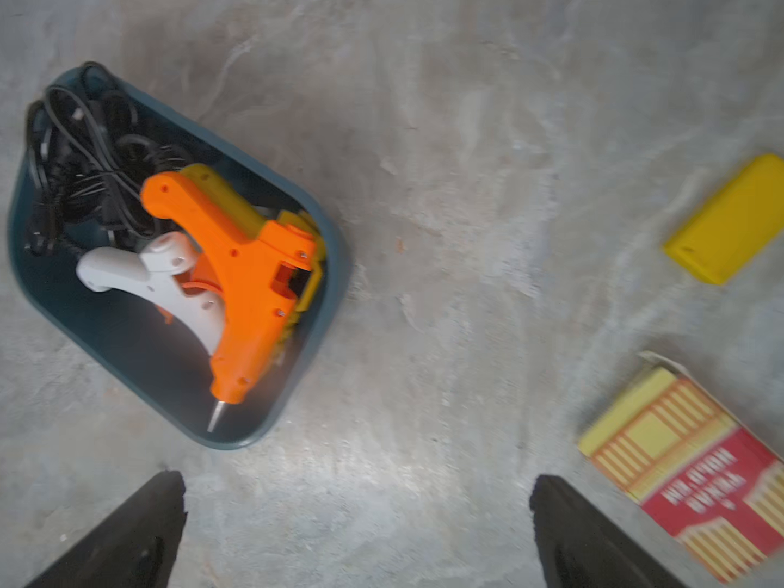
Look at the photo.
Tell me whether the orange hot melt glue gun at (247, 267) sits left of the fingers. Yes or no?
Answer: yes
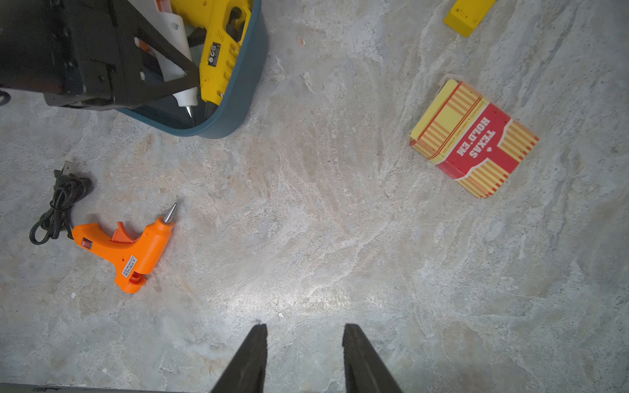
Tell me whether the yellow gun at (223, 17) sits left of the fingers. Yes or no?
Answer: yes
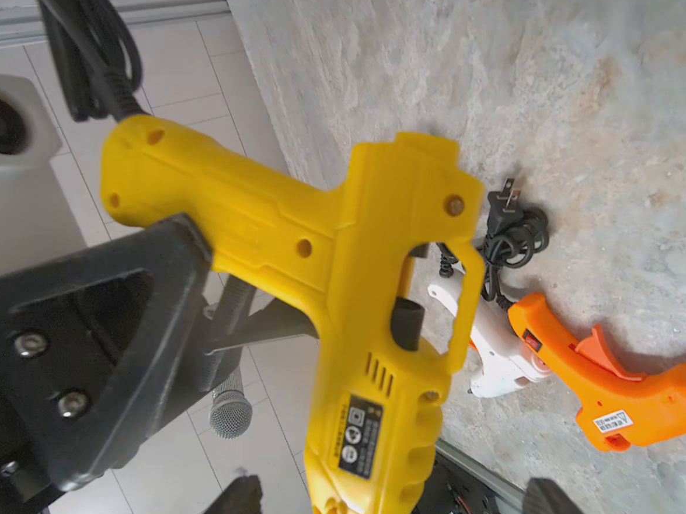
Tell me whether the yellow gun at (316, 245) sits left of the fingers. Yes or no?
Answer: yes
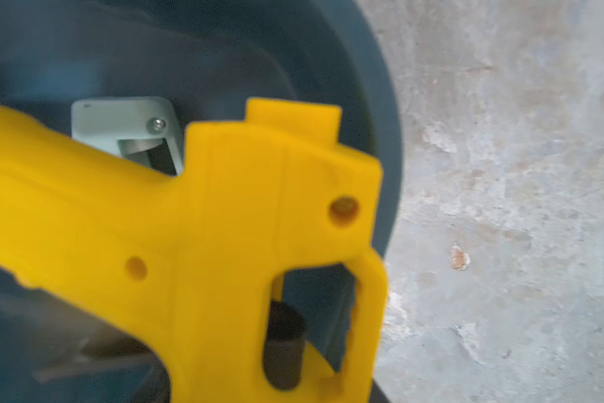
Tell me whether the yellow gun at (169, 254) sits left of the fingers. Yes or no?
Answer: yes
